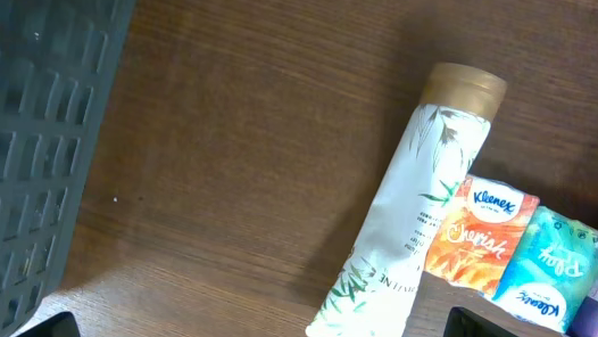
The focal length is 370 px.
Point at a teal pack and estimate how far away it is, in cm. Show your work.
Pixel: (563, 252)
Opposite edges: (528, 320), (578, 221)
Size in the image = √((578 - 528)² + (320 - 221)²) = 111 px
Physical size ≈ 7.4 cm
Distance from the camera = focal length · physical size / size in the image = 370 · 7.4 / 111 = 24.7 cm
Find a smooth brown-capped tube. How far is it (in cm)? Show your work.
Pixel: (464, 89)
Opposite edges: (428, 80), (501, 99)
Size in the image = √((501 - 428)² + (99 - 80)²) = 75 px
Physical size ≈ 4.7 cm
Distance from the camera = focal length · physical size / size in the image = 370 · 4.7 / 75 = 23.2 cm
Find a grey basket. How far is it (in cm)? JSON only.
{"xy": [9, 57], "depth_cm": 17.2}
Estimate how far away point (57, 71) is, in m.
0.212
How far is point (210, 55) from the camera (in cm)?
29.0
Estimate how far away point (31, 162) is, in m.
0.215
